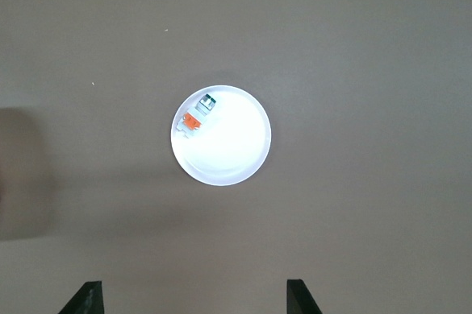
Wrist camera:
I need the distance between the fingertips and the white plate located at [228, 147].
Answer:
44.4 centimetres.
